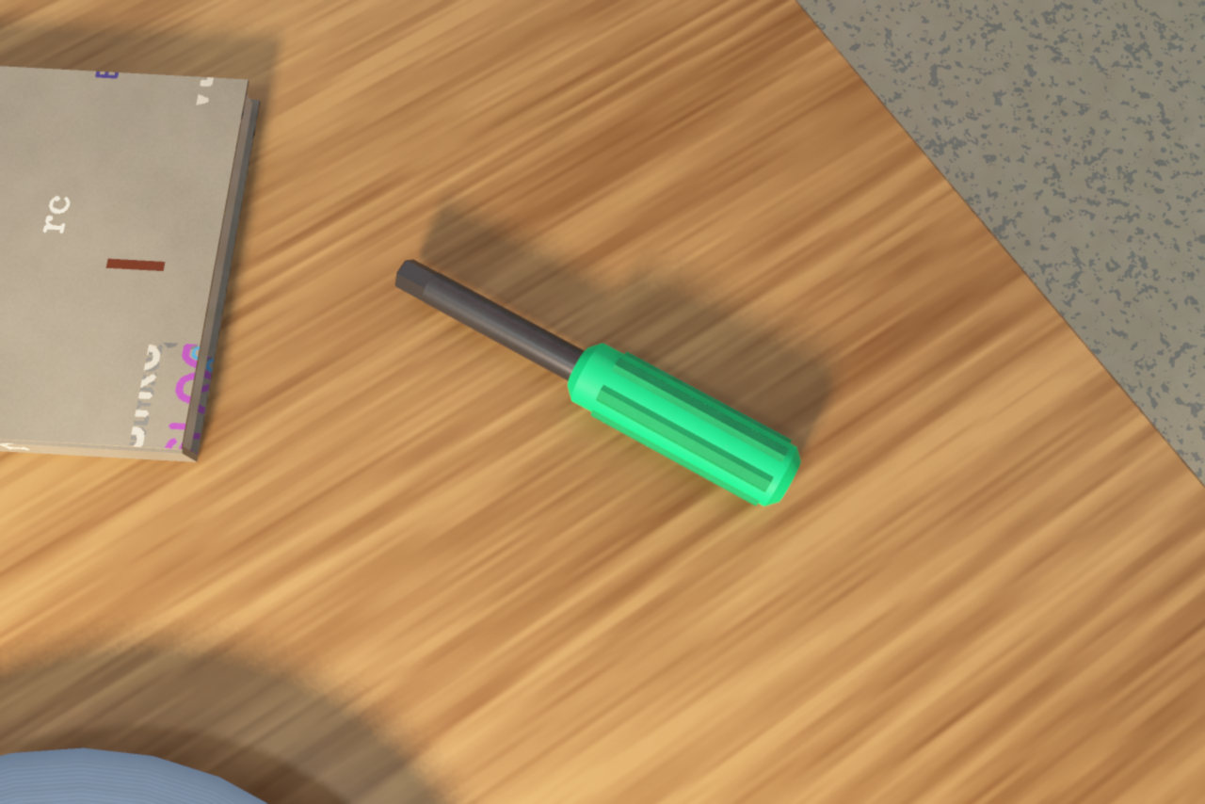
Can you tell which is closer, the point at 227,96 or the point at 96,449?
the point at 96,449

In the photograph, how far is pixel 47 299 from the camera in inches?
11.18

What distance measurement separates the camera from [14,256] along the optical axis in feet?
0.944

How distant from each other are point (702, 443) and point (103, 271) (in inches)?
7.13

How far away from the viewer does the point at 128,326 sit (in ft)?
0.925

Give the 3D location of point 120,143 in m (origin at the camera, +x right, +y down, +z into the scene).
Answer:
(-0.147, -0.079, 0.299)

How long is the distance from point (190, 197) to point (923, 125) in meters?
0.954

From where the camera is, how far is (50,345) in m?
0.280

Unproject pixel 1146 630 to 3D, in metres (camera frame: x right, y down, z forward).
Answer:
(0.151, 0.063, 0.273)

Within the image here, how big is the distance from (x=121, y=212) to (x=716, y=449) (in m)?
0.189

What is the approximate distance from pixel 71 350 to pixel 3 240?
0.042 meters

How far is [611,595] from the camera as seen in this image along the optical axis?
0.898 ft

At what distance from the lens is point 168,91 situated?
304 millimetres

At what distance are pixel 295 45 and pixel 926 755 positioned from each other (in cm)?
28.9

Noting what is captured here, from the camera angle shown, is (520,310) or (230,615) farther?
(520,310)

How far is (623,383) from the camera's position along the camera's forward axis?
0.271 meters

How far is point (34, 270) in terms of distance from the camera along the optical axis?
287mm

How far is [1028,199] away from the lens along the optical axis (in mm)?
1059

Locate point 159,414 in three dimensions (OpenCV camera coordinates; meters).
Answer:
(-0.124, 0.004, 0.275)

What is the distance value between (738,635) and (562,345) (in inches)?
3.73
